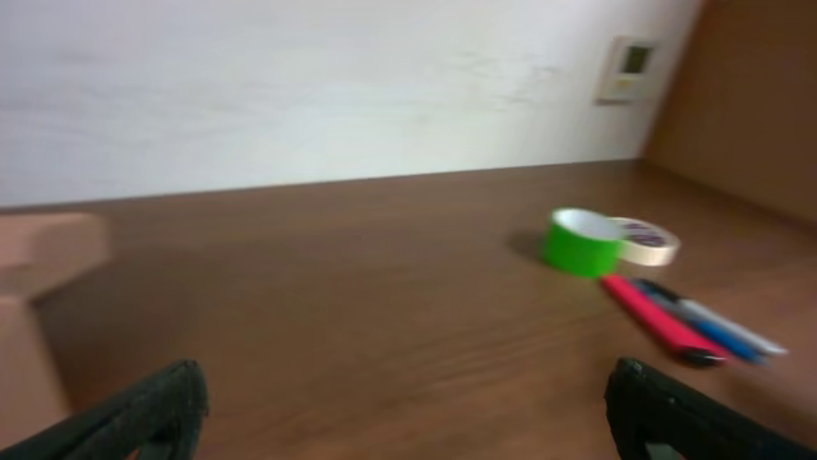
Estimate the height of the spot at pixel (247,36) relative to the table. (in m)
It's 0.202 meters up.
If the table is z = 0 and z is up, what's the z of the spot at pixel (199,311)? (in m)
Its height is 0.000 meters.
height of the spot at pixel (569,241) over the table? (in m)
It's 0.032 meters up.
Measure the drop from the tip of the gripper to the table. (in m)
The drop is 0.179 meters.
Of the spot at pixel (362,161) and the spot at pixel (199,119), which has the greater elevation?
The spot at pixel (199,119) is higher.
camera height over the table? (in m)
It's 0.254 meters up.
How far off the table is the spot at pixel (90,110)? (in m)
Its height is 0.114 meters.
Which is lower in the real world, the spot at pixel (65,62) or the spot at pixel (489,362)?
It's the spot at pixel (489,362).
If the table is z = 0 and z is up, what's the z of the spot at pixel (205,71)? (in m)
It's 0.159 meters up.
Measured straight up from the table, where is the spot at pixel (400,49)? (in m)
Its height is 0.196 meters.
